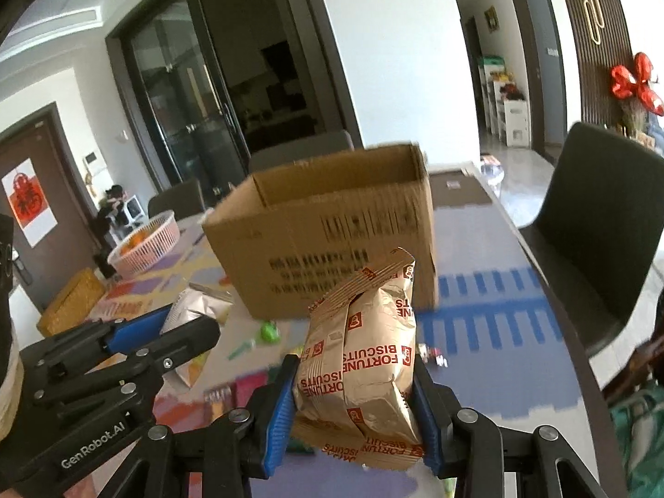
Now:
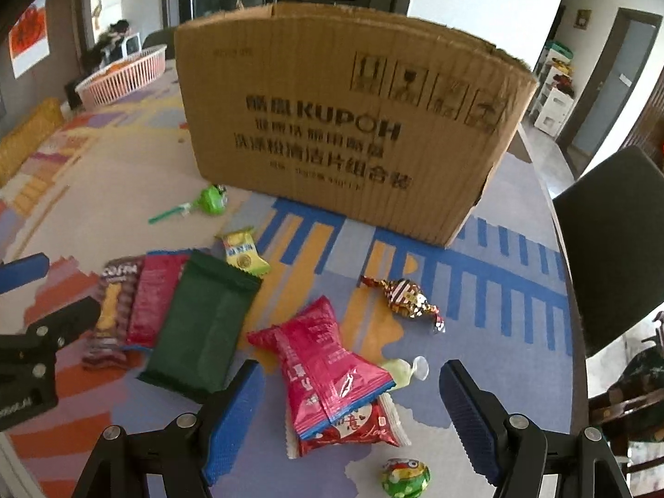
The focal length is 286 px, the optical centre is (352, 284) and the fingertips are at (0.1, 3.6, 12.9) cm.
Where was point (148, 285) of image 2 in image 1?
[245, 396]
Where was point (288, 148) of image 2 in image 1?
[307, 286]
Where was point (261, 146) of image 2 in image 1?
[290, 289]
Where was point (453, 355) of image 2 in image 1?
[454, 378]
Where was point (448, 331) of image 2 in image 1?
[451, 363]
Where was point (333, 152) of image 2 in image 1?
[335, 279]
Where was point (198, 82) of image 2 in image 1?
[232, 258]
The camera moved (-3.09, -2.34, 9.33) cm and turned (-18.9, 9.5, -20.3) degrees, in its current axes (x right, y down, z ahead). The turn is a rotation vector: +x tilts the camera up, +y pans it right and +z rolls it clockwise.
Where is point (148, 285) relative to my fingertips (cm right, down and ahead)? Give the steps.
Same point in image 1: (245, 396)
Lens distortion: too large to triangulate
Estimated depth ≈ 15.6 cm
Right of the camera ≈ -13.7 cm
Down from the camera ≈ 0.1 cm
From the fingertips = (right, down, depth) − fingertips = (-13.7, 0.1, 15.6) − (0.1, 3.6, 12.9) = (-13.8, -3.5, 2.7) cm
Between the fingers? no
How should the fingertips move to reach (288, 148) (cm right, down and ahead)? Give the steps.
Same point in image 1: (307, 286)
Lens distortion: too large to triangulate
Estimated depth ≈ 17.8 cm
Right of the camera ≈ -4.4 cm
Down from the camera ≈ -9.4 cm
From the fingertips = (right, down, depth) − fingertips = (-4.4, -9.4, 17.8) − (0.1, 3.6, 12.9) = (-4.5, -13.0, 4.9) cm
Between the fingers? no
